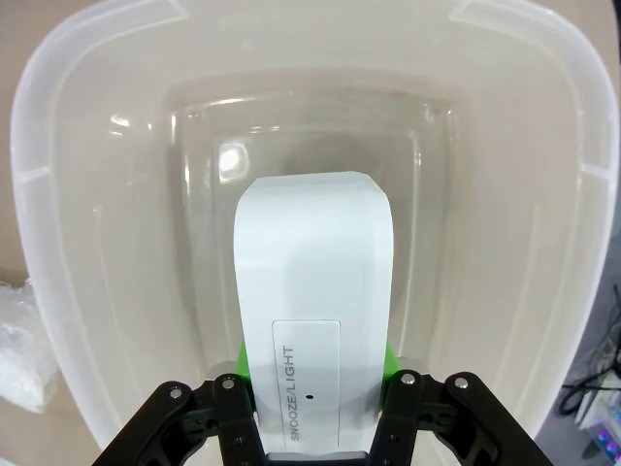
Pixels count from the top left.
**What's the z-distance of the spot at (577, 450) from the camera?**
171.3 cm

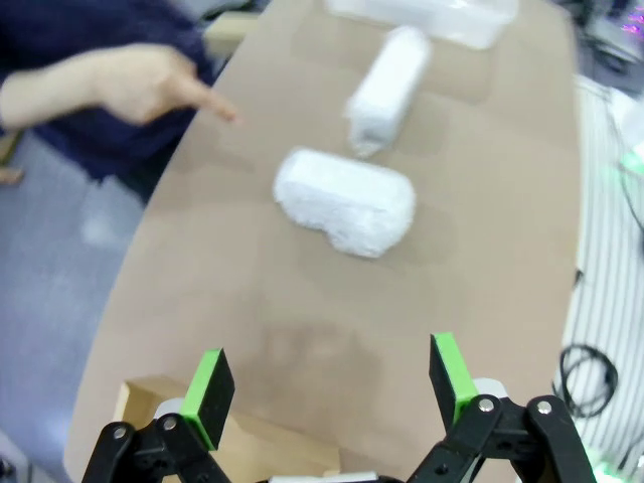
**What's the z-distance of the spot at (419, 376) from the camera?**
40.6 cm

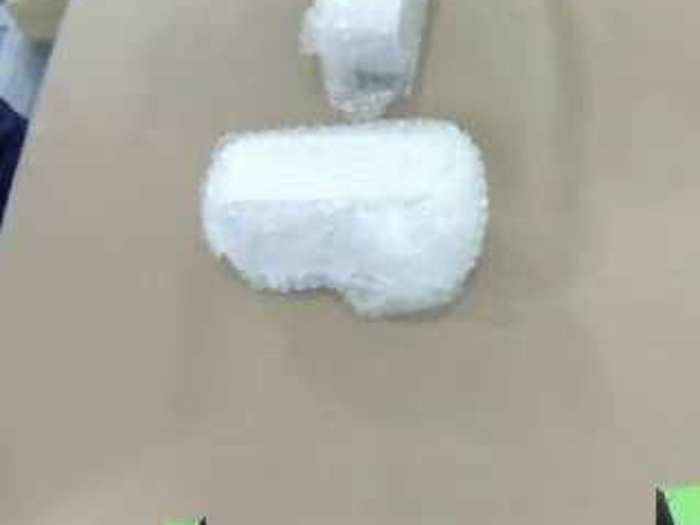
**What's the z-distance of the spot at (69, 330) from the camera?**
50.0 cm

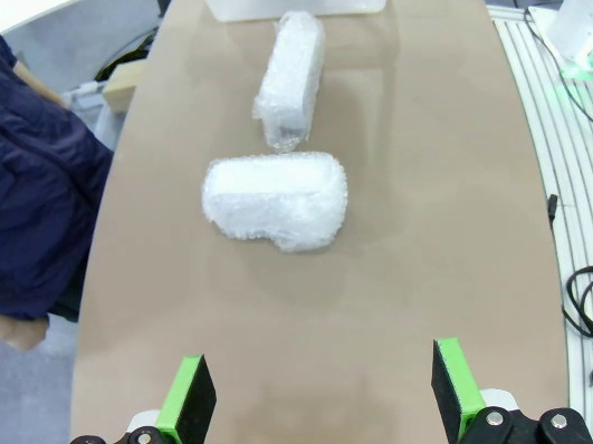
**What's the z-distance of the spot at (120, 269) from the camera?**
48.7 cm

